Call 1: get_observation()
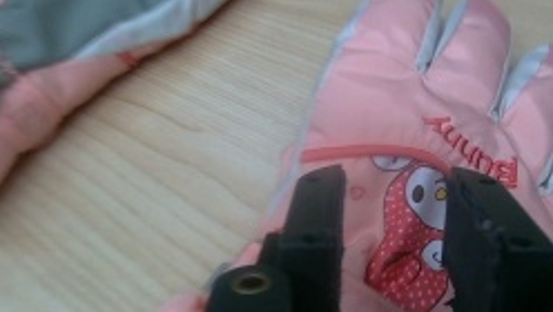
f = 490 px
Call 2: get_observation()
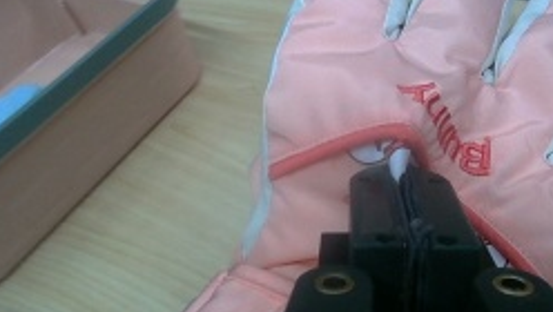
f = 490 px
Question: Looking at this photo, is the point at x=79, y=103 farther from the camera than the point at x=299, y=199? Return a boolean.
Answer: true

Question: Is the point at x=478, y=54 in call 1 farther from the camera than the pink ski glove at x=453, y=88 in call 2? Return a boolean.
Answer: true

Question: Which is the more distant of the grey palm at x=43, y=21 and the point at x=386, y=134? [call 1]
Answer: the grey palm at x=43, y=21

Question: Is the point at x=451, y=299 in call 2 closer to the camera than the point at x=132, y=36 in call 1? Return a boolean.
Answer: true

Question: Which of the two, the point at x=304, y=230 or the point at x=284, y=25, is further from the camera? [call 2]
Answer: the point at x=284, y=25

